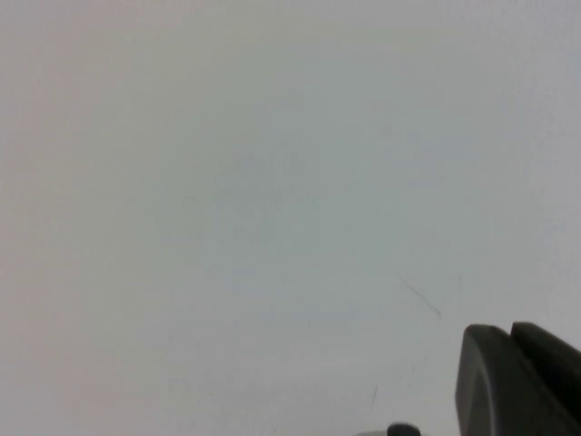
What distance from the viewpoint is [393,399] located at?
24.95 inches

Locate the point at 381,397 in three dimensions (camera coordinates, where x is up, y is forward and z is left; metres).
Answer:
(-0.197, 0.631, -0.109)

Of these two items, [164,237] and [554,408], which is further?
[164,237]

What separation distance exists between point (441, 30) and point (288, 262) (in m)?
0.286

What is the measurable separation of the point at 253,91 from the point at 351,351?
0.993 feet

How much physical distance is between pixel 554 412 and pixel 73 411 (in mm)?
602

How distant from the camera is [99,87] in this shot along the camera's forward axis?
53.2 cm

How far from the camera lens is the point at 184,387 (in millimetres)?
600

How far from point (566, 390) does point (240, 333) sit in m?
0.527

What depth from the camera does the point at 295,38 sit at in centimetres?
54.4

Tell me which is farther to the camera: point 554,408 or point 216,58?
point 216,58

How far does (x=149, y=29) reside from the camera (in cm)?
52.6

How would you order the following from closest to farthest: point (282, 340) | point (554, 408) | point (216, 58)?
point (554, 408) → point (216, 58) → point (282, 340)

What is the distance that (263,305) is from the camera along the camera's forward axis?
0.594 m

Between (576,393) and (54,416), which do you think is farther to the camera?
(54,416)

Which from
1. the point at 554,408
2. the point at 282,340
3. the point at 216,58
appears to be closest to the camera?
the point at 554,408

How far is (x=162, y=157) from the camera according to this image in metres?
0.552

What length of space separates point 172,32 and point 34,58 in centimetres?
13.1

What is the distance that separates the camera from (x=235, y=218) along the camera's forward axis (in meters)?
0.572

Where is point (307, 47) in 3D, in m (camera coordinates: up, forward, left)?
(0.177, 0.548, -0.020)

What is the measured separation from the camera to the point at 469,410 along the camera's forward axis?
0.105 meters

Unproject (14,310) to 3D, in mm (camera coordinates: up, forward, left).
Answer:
(-86, 563, 278)

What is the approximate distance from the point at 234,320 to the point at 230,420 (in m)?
0.116
